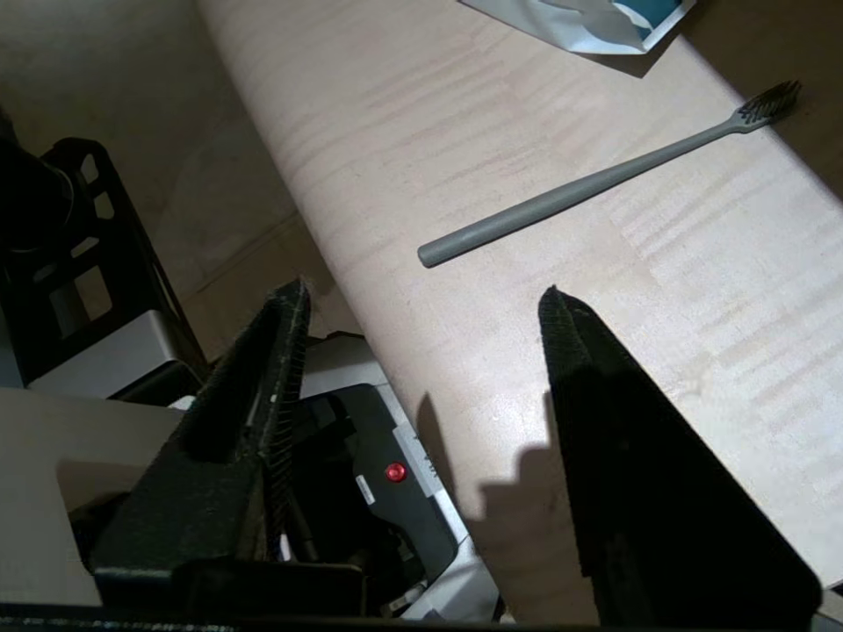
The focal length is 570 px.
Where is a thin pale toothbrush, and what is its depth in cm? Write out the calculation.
Position in the image: (586, 190)
Edges: (422, 264), (798, 93)
Span in pixels = sqrt((798 - 422)^2 + (264 - 93)^2) = 413 px
True span: about 17.6 cm
Depth = focal length * true span / span in pixels = 570 * 17.6 / 413 = 24.3 cm
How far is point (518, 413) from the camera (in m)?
0.251
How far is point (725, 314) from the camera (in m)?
0.238
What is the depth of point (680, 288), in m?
0.245
